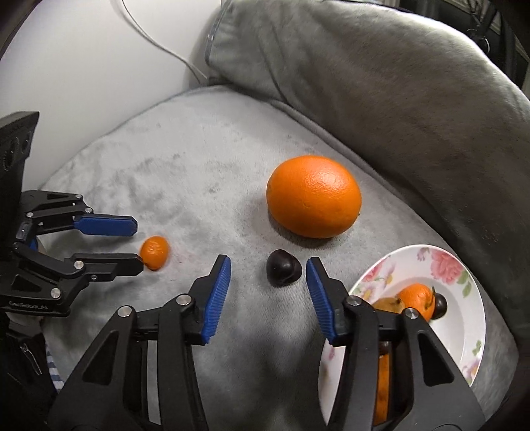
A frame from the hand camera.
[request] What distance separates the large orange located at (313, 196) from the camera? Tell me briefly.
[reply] Estimated at 135 millimetres.
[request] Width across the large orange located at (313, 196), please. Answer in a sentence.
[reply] I'd put it at 74 millimetres.
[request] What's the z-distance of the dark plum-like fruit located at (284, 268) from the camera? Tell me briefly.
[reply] Somewhere near 137 millimetres.
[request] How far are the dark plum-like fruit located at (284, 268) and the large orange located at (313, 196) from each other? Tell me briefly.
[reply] About 53 millimetres, straight-line.
